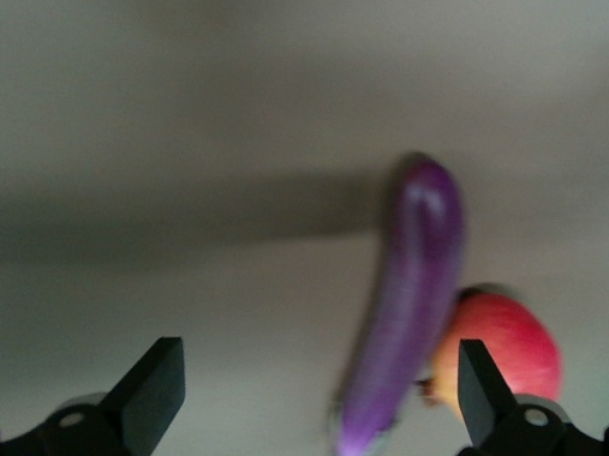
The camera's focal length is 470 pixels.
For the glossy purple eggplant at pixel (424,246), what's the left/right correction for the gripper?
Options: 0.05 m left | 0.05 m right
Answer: 0.05 m right
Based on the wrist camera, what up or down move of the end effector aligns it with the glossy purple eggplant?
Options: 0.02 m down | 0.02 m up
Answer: 0.02 m up
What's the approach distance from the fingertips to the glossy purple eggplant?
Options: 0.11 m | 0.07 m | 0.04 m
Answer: 0.07 m
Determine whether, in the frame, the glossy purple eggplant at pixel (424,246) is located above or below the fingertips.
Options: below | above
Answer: above
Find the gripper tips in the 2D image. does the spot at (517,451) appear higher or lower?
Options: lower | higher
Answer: lower
